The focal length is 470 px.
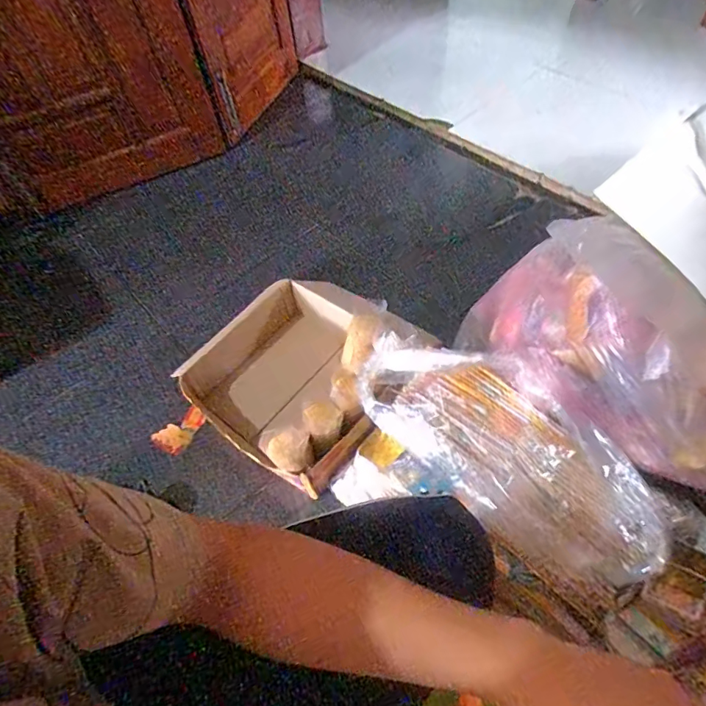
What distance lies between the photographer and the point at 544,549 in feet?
2.195

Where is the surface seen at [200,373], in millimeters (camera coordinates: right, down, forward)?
(-351, 47, 1092)

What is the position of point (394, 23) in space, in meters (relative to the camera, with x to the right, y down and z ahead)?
(0.209, -1.658, 2.390)

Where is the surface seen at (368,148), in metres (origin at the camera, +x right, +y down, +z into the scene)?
(0.050, -0.640, 1.487)

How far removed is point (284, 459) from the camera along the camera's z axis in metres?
0.797

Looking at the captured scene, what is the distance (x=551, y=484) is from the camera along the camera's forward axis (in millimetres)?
694

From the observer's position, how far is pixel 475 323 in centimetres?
94.9

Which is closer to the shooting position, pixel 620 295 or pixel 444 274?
pixel 620 295

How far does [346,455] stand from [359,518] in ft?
1.410

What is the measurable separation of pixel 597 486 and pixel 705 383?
0.689ft

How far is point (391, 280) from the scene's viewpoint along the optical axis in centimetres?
144.7

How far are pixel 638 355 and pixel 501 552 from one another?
335mm

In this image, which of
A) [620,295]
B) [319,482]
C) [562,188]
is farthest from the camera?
[562,188]

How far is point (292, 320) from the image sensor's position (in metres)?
1.094

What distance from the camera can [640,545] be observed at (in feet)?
2.017

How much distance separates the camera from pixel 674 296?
0.573 metres

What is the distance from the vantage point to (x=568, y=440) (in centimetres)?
69.7

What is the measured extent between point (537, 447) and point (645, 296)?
260 mm

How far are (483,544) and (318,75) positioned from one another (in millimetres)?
1742

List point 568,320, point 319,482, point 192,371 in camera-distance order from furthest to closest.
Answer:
point 192,371 → point 319,482 → point 568,320

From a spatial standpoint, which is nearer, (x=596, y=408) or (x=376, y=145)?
(x=596, y=408)

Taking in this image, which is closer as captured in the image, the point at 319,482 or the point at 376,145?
the point at 319,482

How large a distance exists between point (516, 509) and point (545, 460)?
8.4 centimetres
